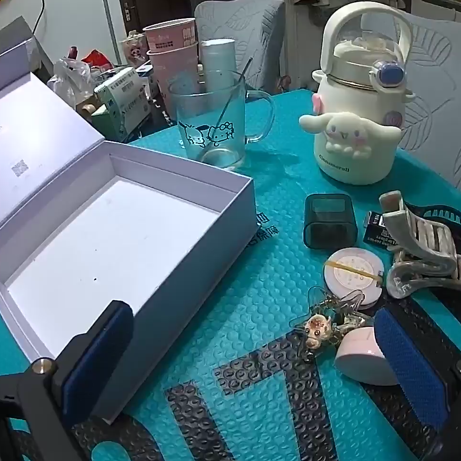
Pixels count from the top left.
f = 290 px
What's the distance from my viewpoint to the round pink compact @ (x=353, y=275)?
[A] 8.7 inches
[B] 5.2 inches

A

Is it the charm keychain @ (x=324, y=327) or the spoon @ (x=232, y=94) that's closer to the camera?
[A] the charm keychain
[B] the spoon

A

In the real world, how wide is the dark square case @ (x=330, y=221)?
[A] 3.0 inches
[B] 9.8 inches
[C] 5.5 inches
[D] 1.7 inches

D

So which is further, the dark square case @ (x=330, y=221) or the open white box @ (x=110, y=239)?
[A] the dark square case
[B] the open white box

B

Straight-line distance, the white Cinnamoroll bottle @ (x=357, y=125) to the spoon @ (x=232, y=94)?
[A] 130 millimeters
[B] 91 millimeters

A

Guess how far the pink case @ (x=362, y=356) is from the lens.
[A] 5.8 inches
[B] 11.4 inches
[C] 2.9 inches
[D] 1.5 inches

A

